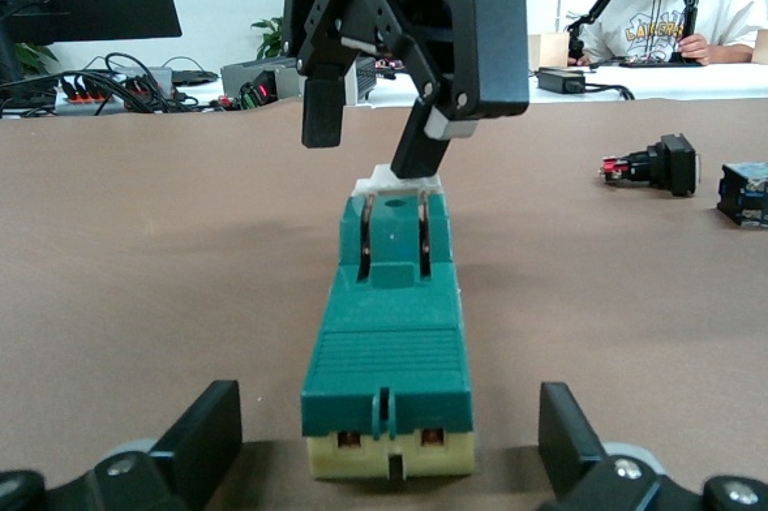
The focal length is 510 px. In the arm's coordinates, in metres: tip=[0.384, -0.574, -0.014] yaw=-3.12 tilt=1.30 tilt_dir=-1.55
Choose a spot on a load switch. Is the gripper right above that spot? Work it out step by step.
Load switch: pixel (387, 360)
Spot straight below the gripper: (389, 410)
Error right in the image ≈ 0.002 m
Error up in the image ≈ -0.017 m (measured in the arm's xy plane; from this camera angle, the point appears above the landing spot)
Image right, in the arm's axes = (cos(yaw), sin(yaw)) = (cos(-3.12), sin(-3.12)) = (-1.000, -0.022)
Image up, in the arm's axes = (-sin(yaw), cos(yaw)) = (0.022, -1.000)
Move = error right × image right + error up × image up = 0.002 × (-1.000, -0.022) + (-0.017) × (0.022, -1.000) = (-0.002, 0.017) m
Target = tip + move = (0.384, -0.574) + (-0.002, 0.017) = (0.382, -0.557) m
Length of the move = √((-0.002)² + 0.017²) = 0.017 m
Lined up (within 0.02 m)? 0.017 < 0.02, so yes
